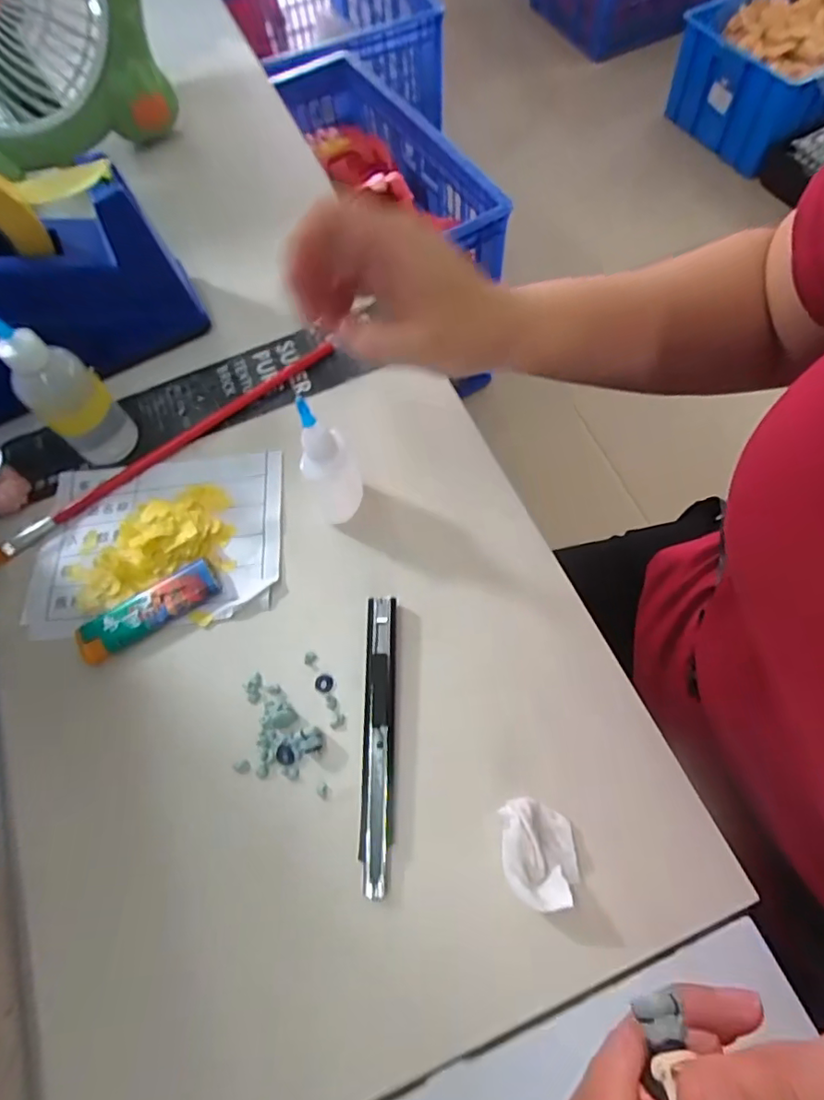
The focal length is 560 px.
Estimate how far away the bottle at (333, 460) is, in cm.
29.5
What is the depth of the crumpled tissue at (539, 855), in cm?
24.2
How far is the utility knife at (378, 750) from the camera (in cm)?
27.0
